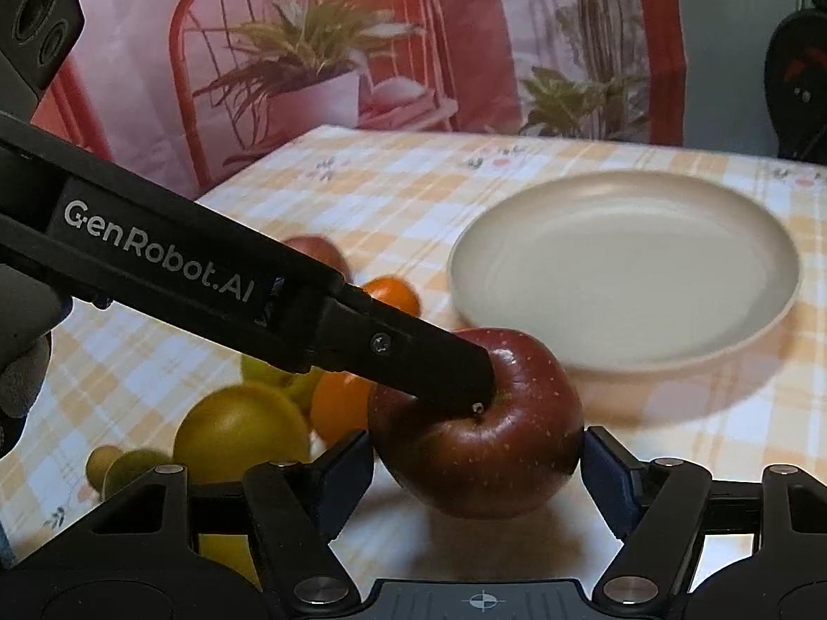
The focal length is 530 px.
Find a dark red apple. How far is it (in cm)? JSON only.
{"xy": [499, 464], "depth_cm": 12.2}
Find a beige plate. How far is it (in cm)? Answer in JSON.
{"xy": [628, 270], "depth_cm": 29.5}
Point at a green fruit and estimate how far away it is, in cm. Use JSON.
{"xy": [131, 458], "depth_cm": 19.0}
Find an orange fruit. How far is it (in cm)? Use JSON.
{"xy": [338, 410], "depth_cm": 21.7}
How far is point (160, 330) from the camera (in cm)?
35.0
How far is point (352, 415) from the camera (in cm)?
21.7
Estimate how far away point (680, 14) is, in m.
0.861
